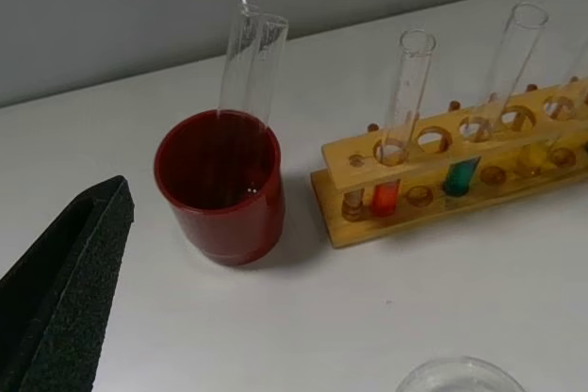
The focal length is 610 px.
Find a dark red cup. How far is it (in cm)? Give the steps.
Pixel: (217, 169)
Edge pixels: (213, 110), (225, 264)
Apparent span = sqrt((225 - 213)^2 + (264 - 110)^2) = 154 px
Real span ≈ 11.1 cm
Depth = focal length * real span / apparent span = 610 * 11.1 / 154 = 44.0 cm
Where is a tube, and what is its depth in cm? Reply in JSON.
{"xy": [527, 20], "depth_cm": 31.2}
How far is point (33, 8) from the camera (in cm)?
47.4
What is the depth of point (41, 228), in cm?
47.8
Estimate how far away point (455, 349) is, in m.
0.413
